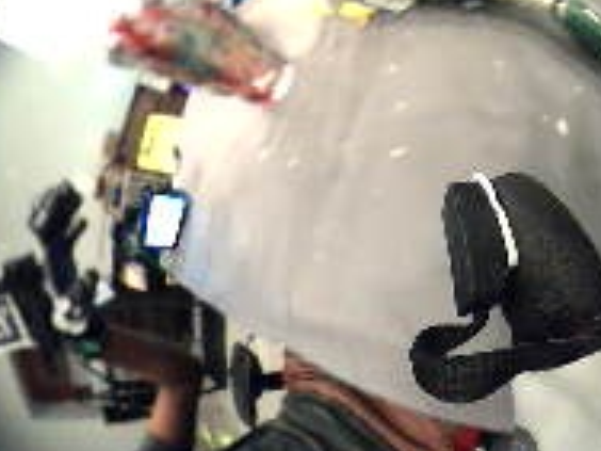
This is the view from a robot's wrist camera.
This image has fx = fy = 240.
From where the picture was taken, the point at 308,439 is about 293 mm away.
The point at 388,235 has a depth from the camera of 174 mm.
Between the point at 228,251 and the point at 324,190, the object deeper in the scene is the point at 228,251.
